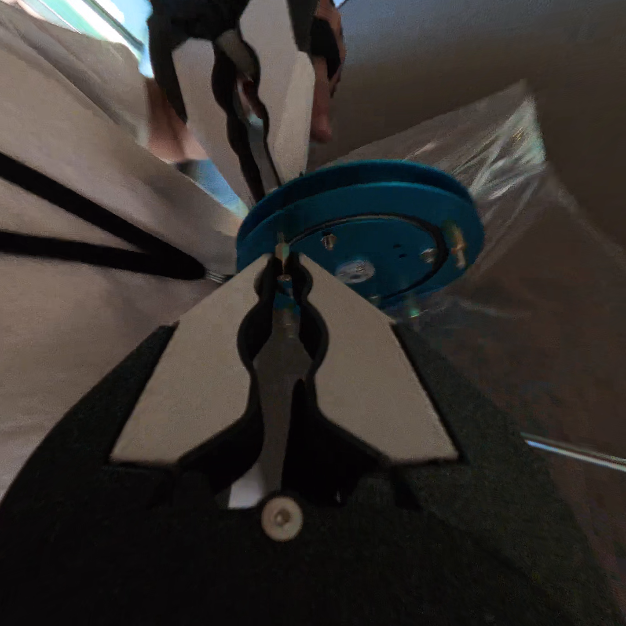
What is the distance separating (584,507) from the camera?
0.152 metres

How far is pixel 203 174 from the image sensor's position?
1.241 feet

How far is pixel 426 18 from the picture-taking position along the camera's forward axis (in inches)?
12.05

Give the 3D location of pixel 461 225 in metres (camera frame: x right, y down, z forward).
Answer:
(0.063, -0.038, 0.154)

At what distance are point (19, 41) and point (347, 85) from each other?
270 millimetres

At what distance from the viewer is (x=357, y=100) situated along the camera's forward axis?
1.061 feet

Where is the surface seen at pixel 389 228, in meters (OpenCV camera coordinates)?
(0.032, -0.037, 0.152)

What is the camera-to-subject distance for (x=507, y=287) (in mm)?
195

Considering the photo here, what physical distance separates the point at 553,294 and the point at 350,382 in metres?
0.151

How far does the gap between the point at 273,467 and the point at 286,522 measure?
0.688ft

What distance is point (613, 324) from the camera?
165 mm

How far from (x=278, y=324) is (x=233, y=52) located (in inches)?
7.38

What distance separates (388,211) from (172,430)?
4.48 inches

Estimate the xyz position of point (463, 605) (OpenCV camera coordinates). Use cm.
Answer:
(1.8, 3.5, 4.7)

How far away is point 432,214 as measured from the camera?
0.146 metres

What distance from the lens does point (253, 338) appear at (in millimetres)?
99

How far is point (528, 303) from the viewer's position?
0.187 m
